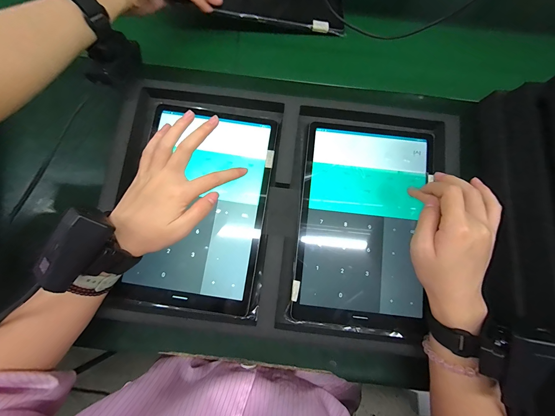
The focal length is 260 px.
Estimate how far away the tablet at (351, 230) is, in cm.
33.4
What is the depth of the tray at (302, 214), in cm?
33.0
